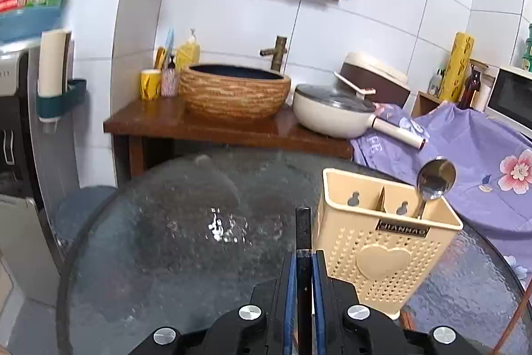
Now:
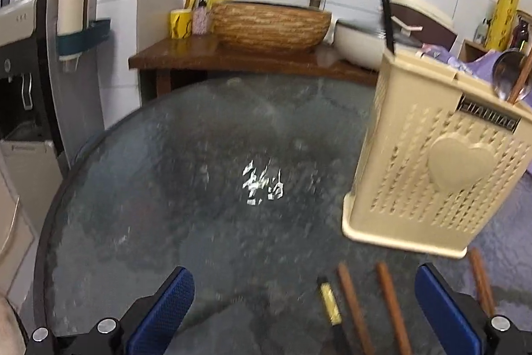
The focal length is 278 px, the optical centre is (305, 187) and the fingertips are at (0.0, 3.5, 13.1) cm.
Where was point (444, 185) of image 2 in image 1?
[370, 276]
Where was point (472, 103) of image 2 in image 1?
[388, 223]
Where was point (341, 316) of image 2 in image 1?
out of view
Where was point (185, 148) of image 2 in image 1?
[158, 221]
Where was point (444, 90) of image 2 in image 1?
[365, 217]
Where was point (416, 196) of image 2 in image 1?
[350, 283]
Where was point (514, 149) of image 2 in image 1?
[426, 246]
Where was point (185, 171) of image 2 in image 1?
[159, 241]
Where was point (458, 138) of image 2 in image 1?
[378, 246]
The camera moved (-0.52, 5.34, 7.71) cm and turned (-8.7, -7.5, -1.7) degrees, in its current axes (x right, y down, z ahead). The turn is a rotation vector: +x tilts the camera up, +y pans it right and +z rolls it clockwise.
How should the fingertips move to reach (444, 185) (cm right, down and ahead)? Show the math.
Same point in image 1: (370, 276)
Lens distortion: too large to triangulate
Depth by eye ~ 19.5 cm
Right of the camera ~ 10.7 cm
Down from the camera ~ -0.1 cm
Offset = (right, down, depth) - fingertips = (10.7, -0.1, 19.5) - (0.0, 3.5, 13.1) = (10.7, -3.6, 6.4) cm
Would closing now pinch that exact spot? no
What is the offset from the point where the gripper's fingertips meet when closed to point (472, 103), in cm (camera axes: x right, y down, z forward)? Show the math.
Same point in image 1: (388, 223)
Lens distortion: too large to triangulate
Depth by eye ~ 15.1 cm
Right of the camera ~ 10.9 cm
Down from the camera ~ -5.5 cm
Offset = (right, down, depth) - fingertips = (10.9, -5.5, 15.1) - (0.0, 3.5, 13.1) = (10.9, -9.0, 2.0) cm
Would closing now pinch that exact spot? no
